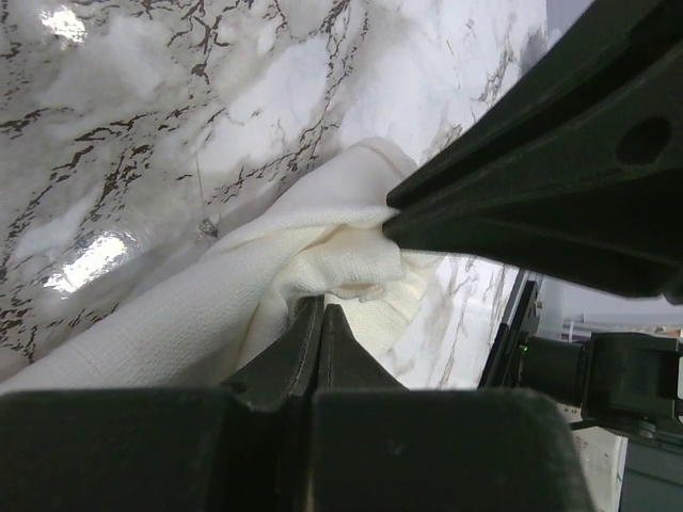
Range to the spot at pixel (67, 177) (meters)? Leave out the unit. 0.089
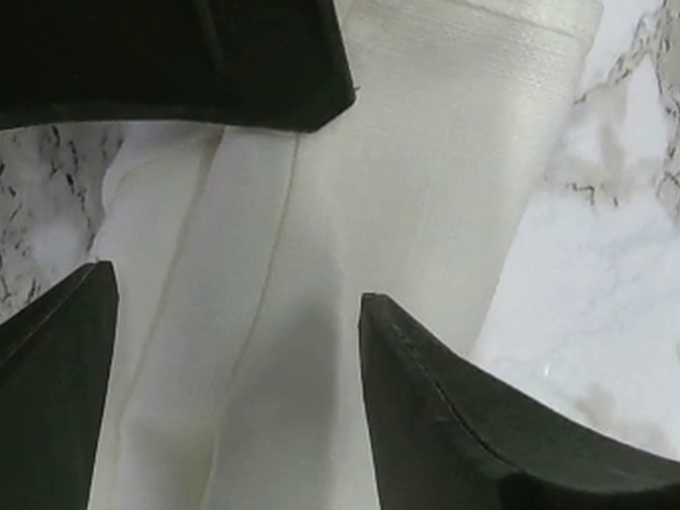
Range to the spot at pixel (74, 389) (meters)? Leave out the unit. 0.124
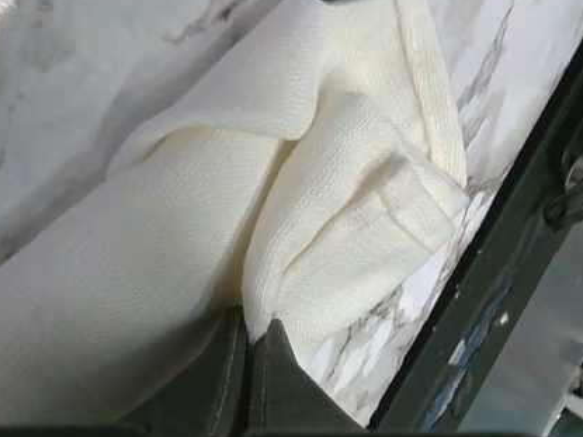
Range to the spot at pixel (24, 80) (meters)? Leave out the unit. 0.094
